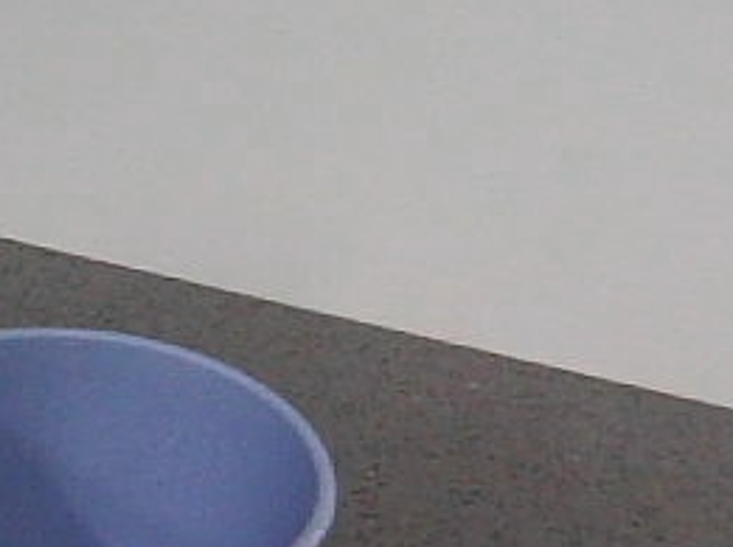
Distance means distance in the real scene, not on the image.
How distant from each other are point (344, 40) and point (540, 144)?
0.08 metres

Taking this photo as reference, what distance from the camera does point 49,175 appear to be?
0.53 m

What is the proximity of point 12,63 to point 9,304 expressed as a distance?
0.303 ft

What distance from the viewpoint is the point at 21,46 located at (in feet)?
1.68

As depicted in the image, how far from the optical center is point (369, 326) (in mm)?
531

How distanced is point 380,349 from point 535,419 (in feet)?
0.21

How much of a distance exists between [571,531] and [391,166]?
0.15m

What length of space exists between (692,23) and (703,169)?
0.05 metres

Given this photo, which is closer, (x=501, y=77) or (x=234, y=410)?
(x=234, y=410)

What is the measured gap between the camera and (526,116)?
19.26 inches

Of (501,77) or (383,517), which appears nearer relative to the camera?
(383,517)

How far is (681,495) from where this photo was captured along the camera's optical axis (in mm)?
460

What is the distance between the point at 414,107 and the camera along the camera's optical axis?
0.50 metres

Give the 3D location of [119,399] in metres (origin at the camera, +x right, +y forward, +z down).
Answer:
(-0.048, 0.268, 0.025)

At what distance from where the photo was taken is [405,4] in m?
0.48

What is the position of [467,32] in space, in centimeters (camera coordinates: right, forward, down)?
(3.5, 48.1, -8.4)

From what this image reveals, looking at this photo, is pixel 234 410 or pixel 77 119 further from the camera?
pixel 77 119

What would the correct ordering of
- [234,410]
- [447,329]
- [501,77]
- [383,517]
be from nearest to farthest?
[234,410] → [383,517] → [501,77] → [447,329]

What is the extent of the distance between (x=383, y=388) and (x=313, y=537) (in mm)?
268

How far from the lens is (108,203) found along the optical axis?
1.759 ft

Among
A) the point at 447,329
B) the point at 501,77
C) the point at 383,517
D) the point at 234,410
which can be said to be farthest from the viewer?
the point at 447,329

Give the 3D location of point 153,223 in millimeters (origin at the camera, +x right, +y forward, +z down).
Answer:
(-83, 536, -20)

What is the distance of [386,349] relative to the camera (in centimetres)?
51.6
